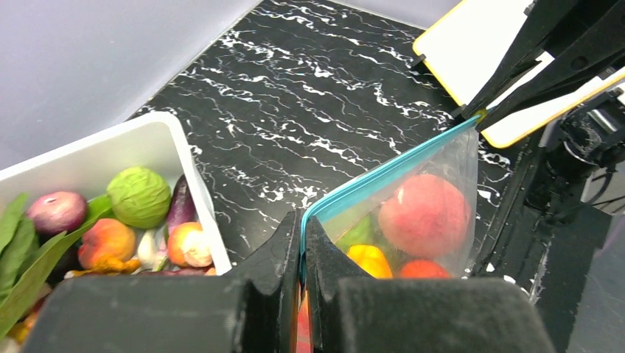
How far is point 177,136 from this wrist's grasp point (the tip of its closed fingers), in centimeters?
35.3

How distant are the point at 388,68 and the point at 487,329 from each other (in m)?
0.715

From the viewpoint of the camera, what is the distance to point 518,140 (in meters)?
0.514

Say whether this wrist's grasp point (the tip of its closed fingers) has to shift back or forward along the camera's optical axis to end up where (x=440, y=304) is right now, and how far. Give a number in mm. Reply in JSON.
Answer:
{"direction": "back", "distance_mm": 117}

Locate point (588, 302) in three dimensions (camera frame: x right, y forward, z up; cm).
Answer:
(38.3, 42.8, -16.8)

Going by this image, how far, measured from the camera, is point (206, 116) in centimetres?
65.5

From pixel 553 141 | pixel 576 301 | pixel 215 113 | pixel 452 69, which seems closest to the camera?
pixel 576 301

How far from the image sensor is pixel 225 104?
0.667 metres

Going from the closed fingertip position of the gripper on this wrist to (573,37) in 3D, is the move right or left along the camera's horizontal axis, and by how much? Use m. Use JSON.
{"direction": "right", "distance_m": 0.179}

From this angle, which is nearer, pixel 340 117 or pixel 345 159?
pixel 345 159

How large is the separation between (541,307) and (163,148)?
1.946ft

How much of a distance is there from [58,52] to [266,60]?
1.261ft

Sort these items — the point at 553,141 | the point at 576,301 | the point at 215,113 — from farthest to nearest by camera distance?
the point at 215,113 > the point at 553,141 > the point at 576,301

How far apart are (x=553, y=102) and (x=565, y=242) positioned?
21.7 centimetres

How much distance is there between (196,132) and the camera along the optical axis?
24.99 inches

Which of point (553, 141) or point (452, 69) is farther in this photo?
point (452, 69)

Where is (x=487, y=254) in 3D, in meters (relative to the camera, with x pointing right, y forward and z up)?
(0.269, 0.471, -0.112)

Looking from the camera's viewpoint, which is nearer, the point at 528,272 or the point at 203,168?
the point at 528,272

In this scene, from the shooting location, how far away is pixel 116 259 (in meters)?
0.430

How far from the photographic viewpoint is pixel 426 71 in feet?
2.182

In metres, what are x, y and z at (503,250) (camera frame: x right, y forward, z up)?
(0.295, 0.473, -0.106)

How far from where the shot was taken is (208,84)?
70.0cm

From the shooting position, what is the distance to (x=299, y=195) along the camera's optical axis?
54.5 cm

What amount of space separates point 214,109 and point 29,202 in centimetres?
34.4

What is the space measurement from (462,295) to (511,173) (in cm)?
60.0

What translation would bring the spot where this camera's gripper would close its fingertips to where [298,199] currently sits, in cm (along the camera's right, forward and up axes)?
(-1.1, 39.2, -1.5)

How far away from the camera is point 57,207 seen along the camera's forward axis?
1.494 feet
